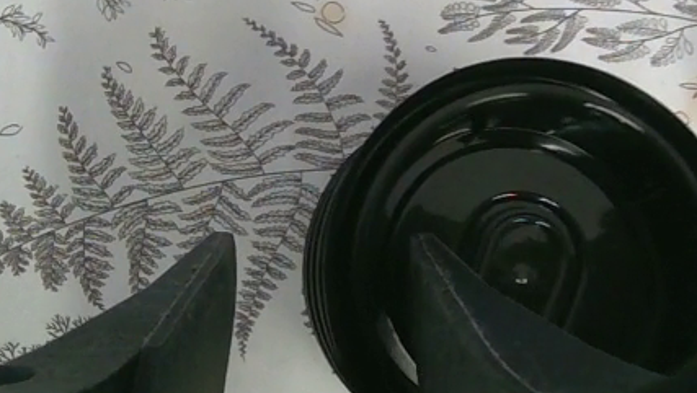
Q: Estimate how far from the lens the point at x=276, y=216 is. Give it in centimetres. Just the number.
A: 21.6
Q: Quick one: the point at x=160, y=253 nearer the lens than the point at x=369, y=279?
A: No.
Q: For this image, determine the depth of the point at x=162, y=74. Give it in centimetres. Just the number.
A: 21.6
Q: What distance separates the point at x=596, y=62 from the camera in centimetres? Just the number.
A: 23.2
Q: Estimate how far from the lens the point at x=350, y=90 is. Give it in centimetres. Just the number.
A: 22.2
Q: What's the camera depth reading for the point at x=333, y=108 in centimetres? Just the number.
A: 22.1
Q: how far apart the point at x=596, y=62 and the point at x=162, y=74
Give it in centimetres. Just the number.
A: 14.1
